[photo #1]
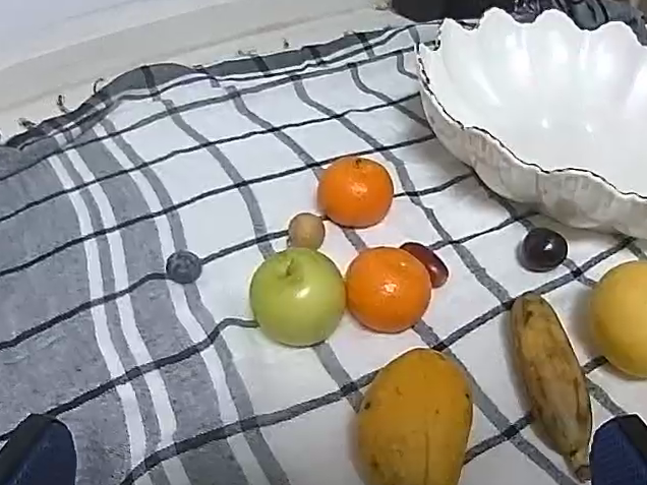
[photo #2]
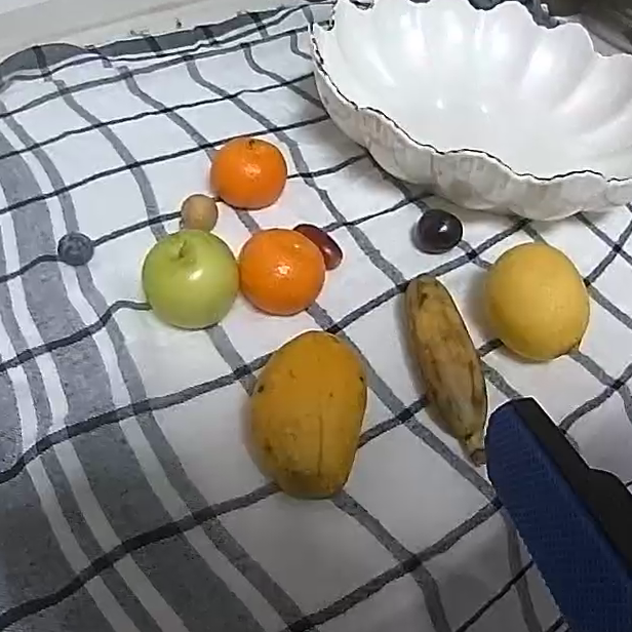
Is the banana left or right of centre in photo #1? right
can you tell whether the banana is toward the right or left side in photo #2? right
